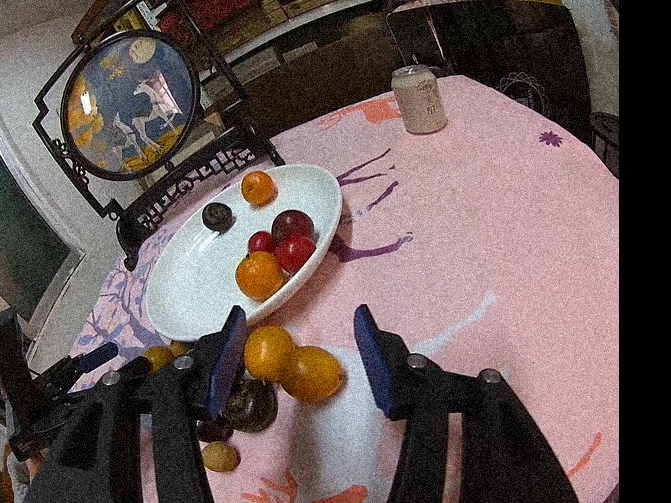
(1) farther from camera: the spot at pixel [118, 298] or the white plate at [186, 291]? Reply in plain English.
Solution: It's the spot at pixel [118, 298].
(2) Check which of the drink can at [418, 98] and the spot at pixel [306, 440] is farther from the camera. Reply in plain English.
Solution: The drink can at [418, 98] is farther.
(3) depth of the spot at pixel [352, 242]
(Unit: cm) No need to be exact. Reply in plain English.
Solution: About 24 cm.
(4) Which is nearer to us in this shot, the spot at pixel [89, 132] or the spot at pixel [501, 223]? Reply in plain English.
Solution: That would be the spot at pixel [501, 223].
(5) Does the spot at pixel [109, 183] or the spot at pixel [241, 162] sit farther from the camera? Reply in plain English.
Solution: That would be the spot at pixel [109, 183].
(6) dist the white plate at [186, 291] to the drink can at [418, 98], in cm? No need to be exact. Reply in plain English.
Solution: Somewhere around 38 cm.
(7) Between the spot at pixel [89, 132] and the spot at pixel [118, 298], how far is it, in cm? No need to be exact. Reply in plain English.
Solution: That's roughly 34 cm.
